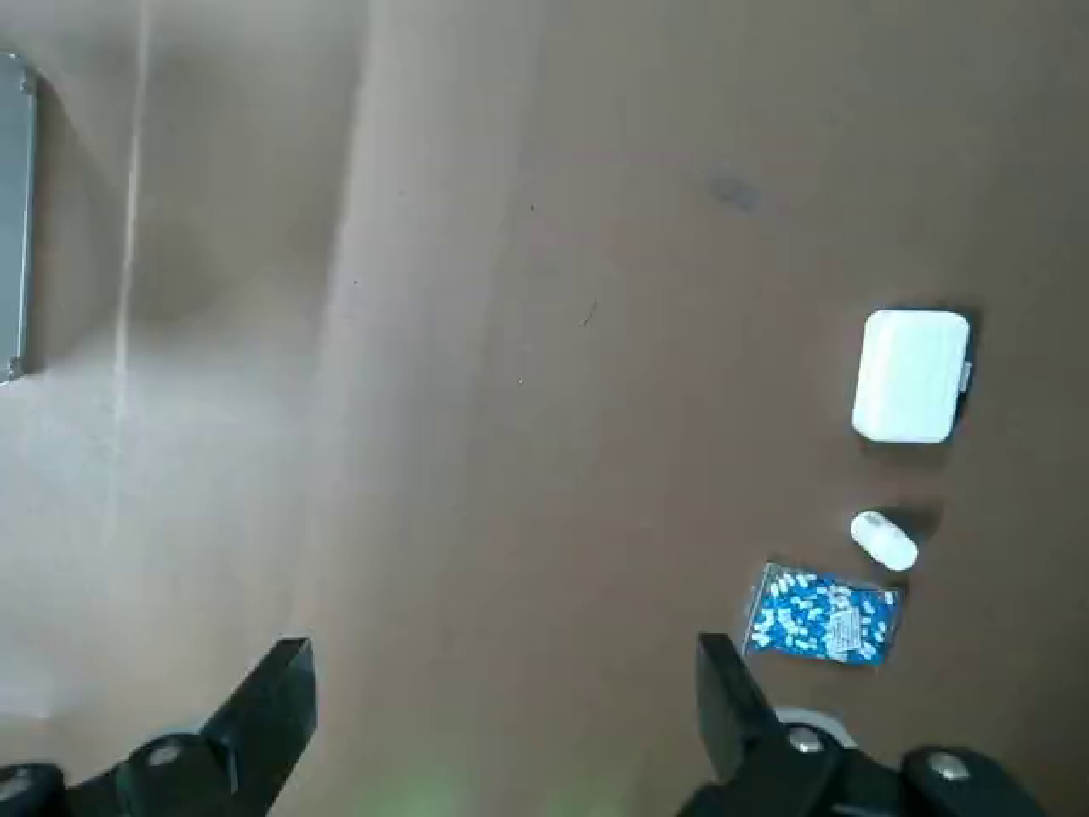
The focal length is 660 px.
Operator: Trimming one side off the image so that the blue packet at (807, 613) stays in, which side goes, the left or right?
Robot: Left
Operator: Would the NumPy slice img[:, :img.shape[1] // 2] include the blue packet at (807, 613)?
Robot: No
